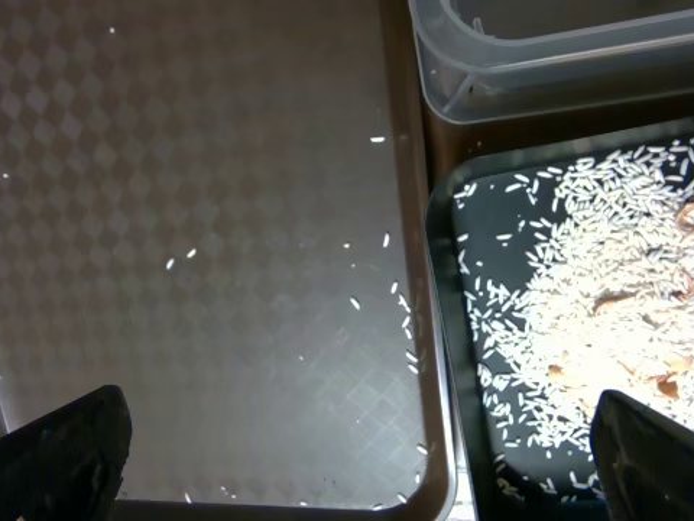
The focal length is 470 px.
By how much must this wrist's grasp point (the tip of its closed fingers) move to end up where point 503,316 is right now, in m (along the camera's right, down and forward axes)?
(0.072, -0.008, 0.124)

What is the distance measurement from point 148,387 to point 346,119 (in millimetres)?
190

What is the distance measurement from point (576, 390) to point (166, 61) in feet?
0.828

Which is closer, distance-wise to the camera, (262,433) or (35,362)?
(262,433)

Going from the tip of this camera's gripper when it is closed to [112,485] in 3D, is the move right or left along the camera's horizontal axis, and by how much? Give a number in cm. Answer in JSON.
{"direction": "left", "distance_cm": 4.7}

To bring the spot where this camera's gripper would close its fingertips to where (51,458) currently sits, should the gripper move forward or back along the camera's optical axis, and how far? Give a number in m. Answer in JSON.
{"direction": "back", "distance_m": 0.022}

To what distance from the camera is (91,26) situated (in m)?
0.236

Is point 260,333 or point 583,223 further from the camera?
point 260,333

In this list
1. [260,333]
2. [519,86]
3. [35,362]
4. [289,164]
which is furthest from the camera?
[35,362]

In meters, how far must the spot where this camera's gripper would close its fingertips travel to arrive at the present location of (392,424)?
0.159

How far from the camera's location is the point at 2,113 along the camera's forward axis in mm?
259

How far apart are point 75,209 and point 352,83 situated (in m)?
0.168

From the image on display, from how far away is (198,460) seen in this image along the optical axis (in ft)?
0.910

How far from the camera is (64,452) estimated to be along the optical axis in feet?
0.250

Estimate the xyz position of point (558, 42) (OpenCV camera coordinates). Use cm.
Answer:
(8.7, -9.0, 19.0)

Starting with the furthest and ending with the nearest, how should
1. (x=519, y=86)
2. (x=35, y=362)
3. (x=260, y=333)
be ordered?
(x=35, y=362), (x=260, y=333), (x=519, y=86)

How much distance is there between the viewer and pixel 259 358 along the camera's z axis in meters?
0.253

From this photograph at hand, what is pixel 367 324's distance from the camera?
23.5 cm

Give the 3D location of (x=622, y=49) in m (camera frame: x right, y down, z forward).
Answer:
(0.111, -0.085, 0.186)

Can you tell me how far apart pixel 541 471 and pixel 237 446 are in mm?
164

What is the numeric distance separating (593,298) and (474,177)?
7.5 centimetres

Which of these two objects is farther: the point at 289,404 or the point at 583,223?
the point at 289,404

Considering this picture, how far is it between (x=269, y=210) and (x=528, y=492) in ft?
0.632

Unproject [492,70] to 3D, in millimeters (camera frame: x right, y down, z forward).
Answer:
(62, -81, 198)

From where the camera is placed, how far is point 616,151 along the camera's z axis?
0.194m

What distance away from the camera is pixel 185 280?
0.254 meters

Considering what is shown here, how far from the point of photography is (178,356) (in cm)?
26.5
